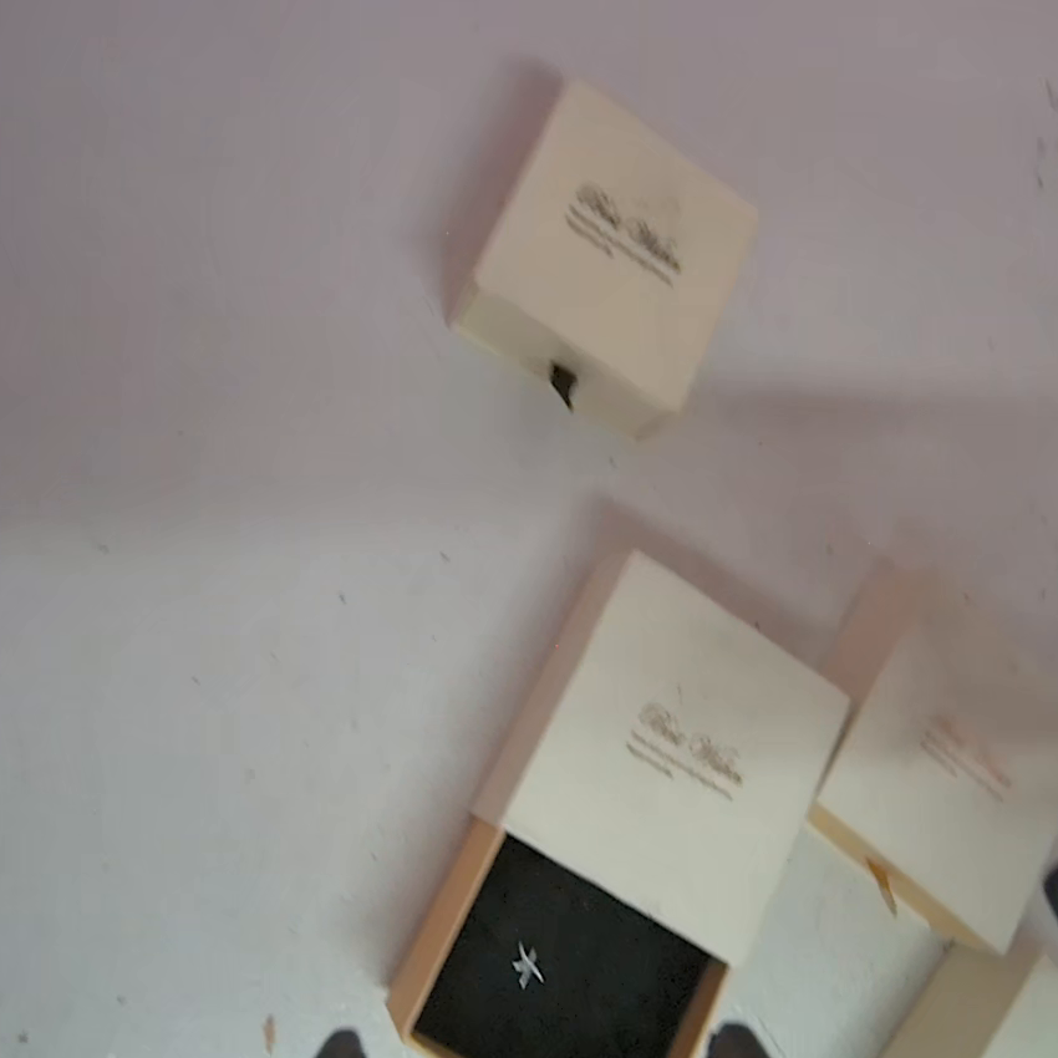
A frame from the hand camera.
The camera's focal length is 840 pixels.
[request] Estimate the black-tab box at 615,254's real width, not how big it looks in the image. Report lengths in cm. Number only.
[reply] 8
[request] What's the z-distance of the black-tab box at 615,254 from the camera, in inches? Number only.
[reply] 11
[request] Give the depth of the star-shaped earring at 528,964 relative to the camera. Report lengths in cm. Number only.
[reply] 25
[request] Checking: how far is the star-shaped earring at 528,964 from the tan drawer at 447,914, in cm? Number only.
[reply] 3
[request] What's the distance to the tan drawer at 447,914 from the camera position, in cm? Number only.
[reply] 25
